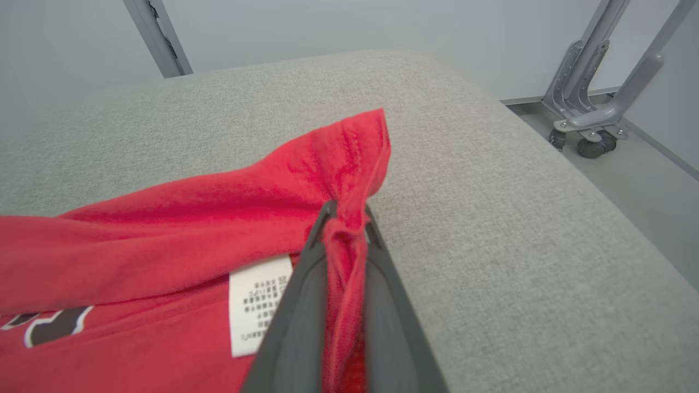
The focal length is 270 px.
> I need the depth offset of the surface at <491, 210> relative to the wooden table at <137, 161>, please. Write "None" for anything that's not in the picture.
None
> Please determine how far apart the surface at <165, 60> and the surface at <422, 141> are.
60.5 cm
